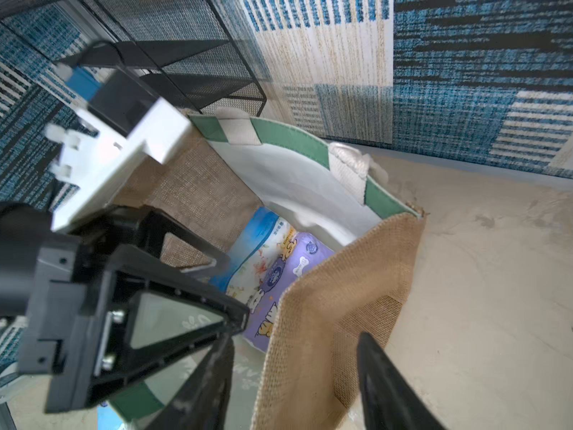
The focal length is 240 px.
[request] How long would a straight line from pixel (x=10, y=80) to pixel (x=35, y=119) be? I need it in mm.
[reply] 70 millimetres.
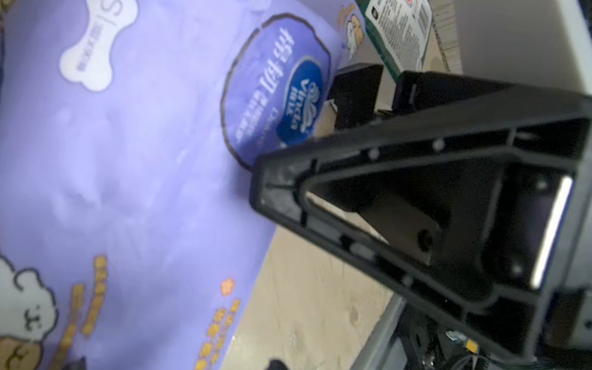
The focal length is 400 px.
[request] How long would a straight line from pixel (x=497, y=353) to pixel (x=255, y=119) be? I need it in mm.
[reply] 86 millimetres.
